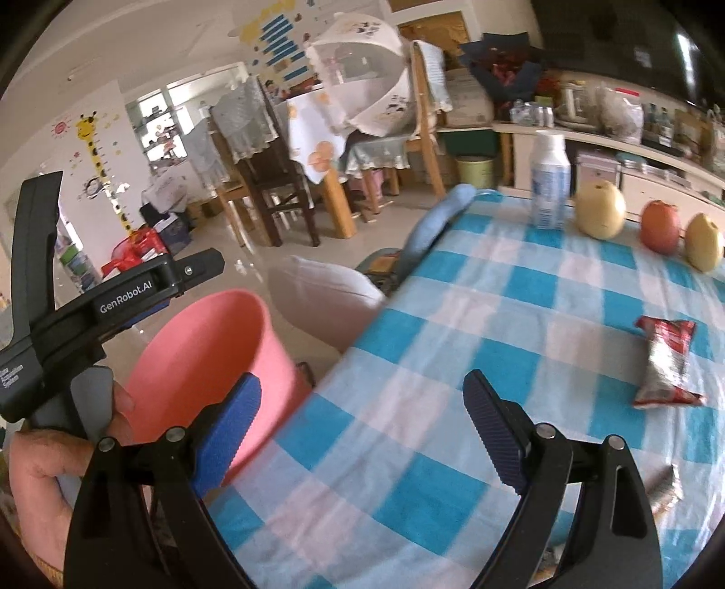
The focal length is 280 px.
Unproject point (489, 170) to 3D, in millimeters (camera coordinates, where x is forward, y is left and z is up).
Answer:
(1233, -647, 671)

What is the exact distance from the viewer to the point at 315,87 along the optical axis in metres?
1.027

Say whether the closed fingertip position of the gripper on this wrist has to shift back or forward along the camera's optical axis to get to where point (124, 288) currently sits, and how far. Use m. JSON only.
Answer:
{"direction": "back", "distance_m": 0.044}

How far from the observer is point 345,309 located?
327 mm

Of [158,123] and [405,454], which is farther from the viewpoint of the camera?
[158,123]

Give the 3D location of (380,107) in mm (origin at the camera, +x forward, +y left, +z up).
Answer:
(982, -69, 818)

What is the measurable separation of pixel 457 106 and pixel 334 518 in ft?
5.262

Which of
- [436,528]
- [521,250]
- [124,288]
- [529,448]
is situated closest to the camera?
[529,448]

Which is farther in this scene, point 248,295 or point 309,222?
point 309,222

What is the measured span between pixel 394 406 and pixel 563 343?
0.153 metres

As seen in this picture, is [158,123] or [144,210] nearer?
[144,210]

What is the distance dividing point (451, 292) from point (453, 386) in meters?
0.111

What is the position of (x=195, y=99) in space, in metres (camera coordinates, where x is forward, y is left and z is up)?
(2.877, 2.625, 3.114)

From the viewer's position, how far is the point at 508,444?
68mm

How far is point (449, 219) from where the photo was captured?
1.300 ft

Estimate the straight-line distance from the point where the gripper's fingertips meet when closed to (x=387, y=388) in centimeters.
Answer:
9.4

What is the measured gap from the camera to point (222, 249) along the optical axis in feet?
6.493

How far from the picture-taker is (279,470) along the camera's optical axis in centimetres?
17.8

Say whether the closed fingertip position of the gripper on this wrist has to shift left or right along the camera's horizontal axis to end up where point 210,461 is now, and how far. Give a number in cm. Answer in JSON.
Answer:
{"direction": "left", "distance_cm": 4.7}

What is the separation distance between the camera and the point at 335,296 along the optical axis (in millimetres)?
332

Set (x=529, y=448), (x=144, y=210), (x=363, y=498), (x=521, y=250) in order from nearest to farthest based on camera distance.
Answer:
(x=529, y=448) < (x=363, y=498) < (x=521, y=250) < (x=144, y=210)

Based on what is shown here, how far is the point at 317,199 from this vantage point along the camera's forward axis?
140.4 centimetres

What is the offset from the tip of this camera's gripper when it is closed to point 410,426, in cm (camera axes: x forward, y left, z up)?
(5.5, -3.2, -5.4)

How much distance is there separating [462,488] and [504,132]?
4.469ft

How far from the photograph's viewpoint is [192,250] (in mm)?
2291

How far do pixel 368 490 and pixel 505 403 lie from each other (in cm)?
12.5

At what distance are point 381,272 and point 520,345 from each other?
0.471 meters
